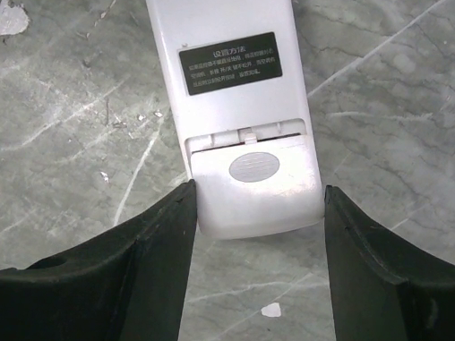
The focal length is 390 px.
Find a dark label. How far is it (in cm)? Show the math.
Pixel: (236, 63)
Opposite edges: (184, 73), (278, 54)
Size in pixels = sqrt((278 - 184)^2 + (73 - 54)^2) = 96 px
True size ≈ 3.6 cm
Depth = focal length * true size / size in pixels = 390 * 3.6 / 96 = 14.6 cm
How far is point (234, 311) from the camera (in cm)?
19.3
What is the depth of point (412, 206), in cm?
18.3
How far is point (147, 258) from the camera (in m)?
0.085
